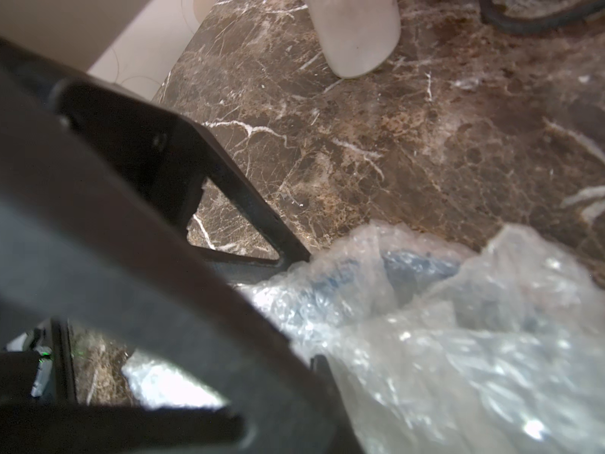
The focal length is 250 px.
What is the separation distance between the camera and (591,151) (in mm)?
126

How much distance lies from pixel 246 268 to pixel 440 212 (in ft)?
0.382

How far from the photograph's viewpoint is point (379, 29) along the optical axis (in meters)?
0.193

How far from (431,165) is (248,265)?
0.130 m

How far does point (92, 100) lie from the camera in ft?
0.202

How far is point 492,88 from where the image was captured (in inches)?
6.31

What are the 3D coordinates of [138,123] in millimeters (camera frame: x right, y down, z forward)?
(-52, -30, 79)

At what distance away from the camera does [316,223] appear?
0.634 feet

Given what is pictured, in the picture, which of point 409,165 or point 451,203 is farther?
point 409,165

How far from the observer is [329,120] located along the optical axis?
0.222 meters

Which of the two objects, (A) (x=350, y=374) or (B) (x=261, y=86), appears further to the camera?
(B) (x=261, y=86)

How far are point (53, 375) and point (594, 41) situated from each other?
0.550m

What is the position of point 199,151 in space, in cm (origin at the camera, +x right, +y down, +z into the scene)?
(-4.2, -2.9, 10.3)

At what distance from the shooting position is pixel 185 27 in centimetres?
51.4

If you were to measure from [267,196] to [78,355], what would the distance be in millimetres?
303

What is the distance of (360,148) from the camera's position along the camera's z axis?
0.196 m

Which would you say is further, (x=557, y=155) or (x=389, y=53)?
(x=389, y=53)

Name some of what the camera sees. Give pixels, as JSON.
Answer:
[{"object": "wrap", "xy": [419, 263]}]
